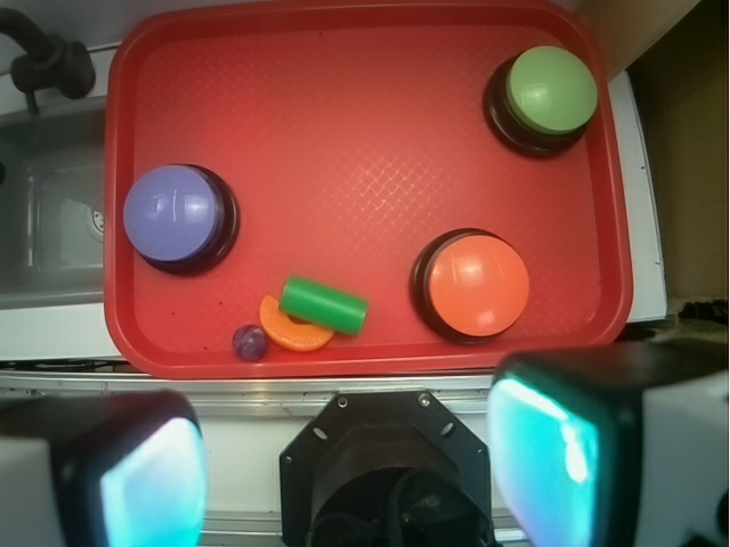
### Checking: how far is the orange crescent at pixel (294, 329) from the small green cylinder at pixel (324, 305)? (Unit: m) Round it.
About 0.03 m.

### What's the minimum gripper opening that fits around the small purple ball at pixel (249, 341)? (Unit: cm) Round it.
About 3 cm.

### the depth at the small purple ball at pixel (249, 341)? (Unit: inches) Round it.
About 11 in.

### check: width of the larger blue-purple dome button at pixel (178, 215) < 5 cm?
Nope.

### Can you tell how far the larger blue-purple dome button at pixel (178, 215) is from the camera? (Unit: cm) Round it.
About 28 cm.

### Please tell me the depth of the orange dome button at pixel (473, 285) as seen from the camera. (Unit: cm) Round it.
About 28 cm.

